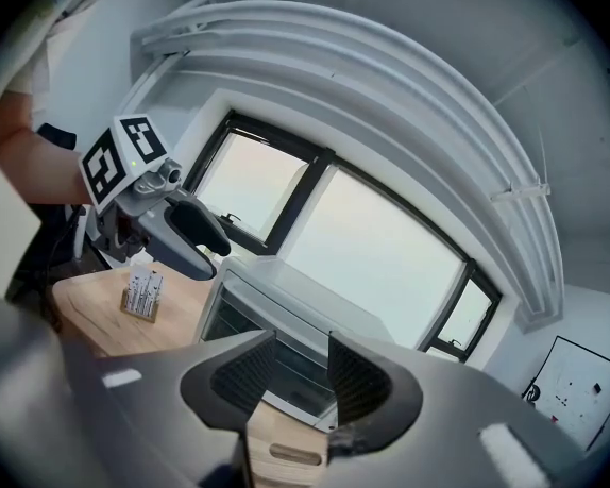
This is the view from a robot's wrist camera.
> Tell me which of the surface at <231, 327> and the surface at <264, 135> sits nearer to the lens.
the surface at <231, 327>
> Camera distance of the surface at <201, 190>?
119.2 cm
> Distance of the surface at <310, 253> relative to the surface at <231, 327>?
94.7 cm
> the depth at the surface at <310, 253>?
121.0 cm
> Where along the depth axis is the surface at <336, 272>, counting from the camera?
121.1 cm
